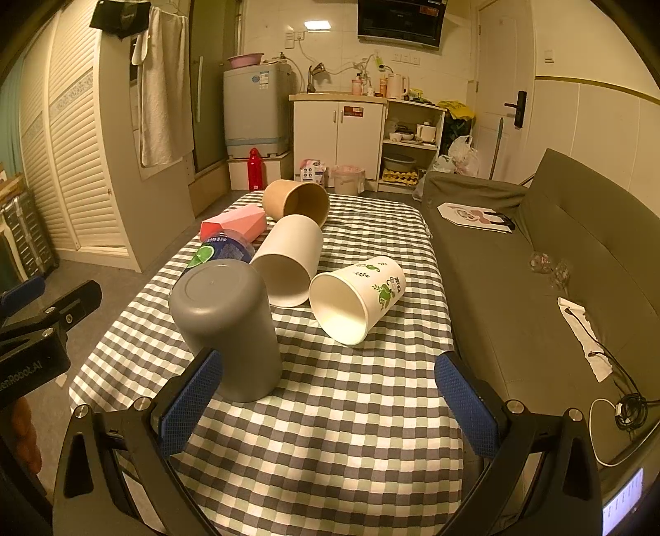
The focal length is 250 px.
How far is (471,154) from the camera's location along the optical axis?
1665 mm

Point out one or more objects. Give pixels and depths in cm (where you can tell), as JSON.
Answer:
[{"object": "brown paper cup", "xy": [297, 202], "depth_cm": 42.1}, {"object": "grey cup", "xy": [226, 330], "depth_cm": 13.7}, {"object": "plain white cup", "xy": [289, 264]}, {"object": "checked table", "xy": [338, 412], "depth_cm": 18.4}, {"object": "green sofa", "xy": [495, 295], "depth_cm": 60.4}]

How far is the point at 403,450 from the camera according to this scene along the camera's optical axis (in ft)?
0.51

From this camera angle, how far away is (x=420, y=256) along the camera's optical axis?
1.198ft

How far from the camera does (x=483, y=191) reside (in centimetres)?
102.8

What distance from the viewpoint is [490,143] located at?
1.43 meters

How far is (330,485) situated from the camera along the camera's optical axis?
13.5 centimetres

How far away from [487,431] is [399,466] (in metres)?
0.13

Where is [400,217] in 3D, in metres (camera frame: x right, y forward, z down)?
(0.136, 0.472, -0.115)

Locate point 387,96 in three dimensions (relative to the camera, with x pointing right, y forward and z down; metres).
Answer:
(0.471, 1.660, -1.475)

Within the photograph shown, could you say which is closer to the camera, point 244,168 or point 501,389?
point 501,389

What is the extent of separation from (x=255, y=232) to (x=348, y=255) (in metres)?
0.14

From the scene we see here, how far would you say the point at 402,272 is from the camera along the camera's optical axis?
25.5cm

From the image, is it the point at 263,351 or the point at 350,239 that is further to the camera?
the point at 350,239

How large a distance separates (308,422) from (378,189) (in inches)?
81.16

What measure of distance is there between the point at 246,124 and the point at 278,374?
6.733 feet

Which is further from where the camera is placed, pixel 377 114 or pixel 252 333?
pixel 377 114

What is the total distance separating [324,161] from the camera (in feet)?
6.29
